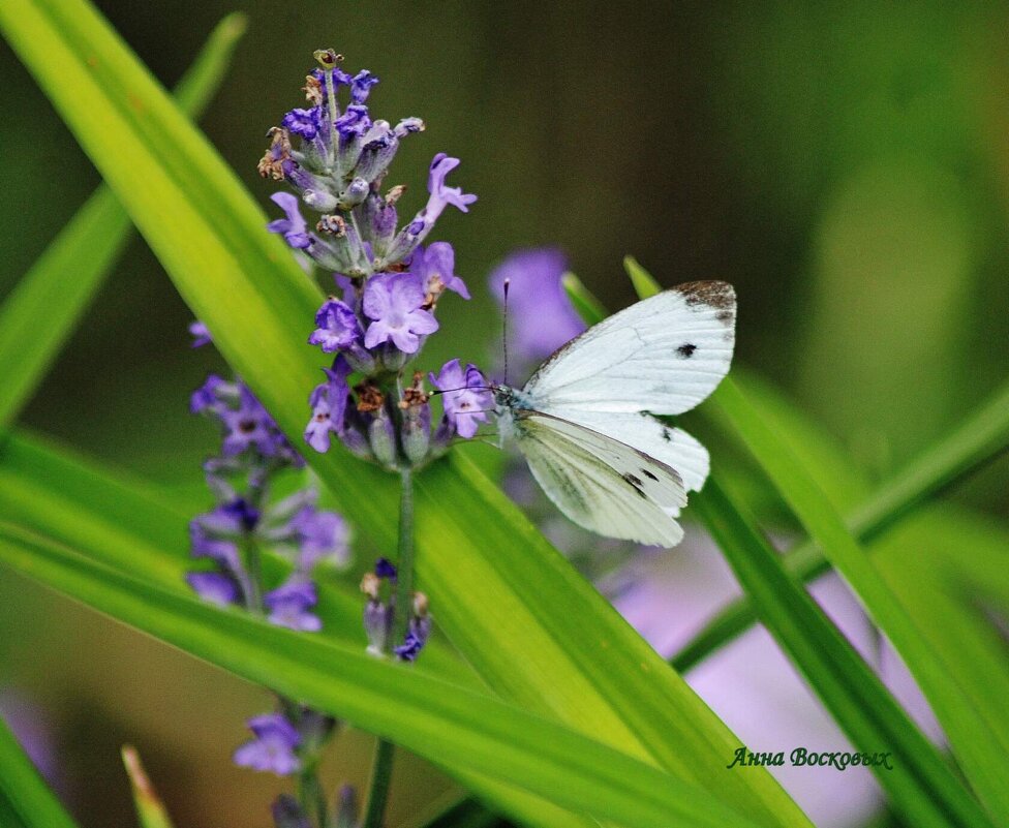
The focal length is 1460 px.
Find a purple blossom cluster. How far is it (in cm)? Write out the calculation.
Location: (244, 550)
Edge pixels: (199, 323), (306, 823)
Apparent size = sqrt((306 - 199)**2 + (823 - 323)**2) = 511 px
True size ~ 5.8 cm
Depth = focal length * true size / apparent size = 1460 * 5.8 / 511 = 16.6 cm
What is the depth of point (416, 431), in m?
0.152
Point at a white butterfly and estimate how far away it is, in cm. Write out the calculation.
Location: (618, 409)
Edge pixels: (567, 515), (701, 283)
Apparent size = sqrt((701 - 567)**2 + (515 - 283)**2) = 268 px
True size ~ 3.1 cm
Depth = focal length * true size / apparent size = 1460 * 3.1 / 268 = 16.9 cm
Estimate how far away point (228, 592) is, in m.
0.165
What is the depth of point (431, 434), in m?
0.155
